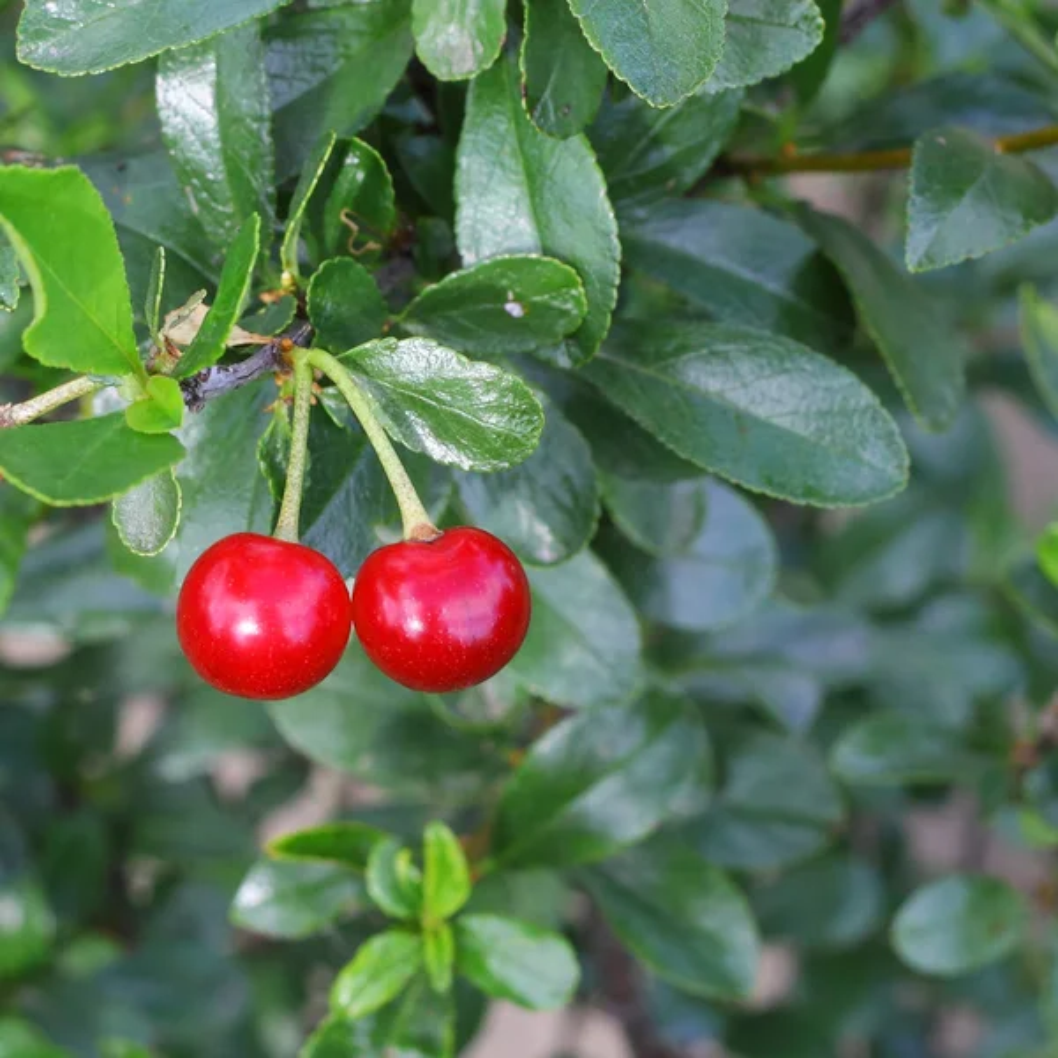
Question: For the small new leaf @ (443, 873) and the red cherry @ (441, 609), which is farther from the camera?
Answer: small new leaf

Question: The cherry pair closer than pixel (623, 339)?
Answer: yes

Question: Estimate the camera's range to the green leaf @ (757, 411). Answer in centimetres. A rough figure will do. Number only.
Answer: 17

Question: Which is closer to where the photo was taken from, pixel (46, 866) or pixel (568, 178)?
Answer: pixel (568, 178)

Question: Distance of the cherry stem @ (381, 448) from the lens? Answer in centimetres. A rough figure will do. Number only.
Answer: 14

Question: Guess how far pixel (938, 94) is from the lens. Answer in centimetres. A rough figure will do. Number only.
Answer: 20

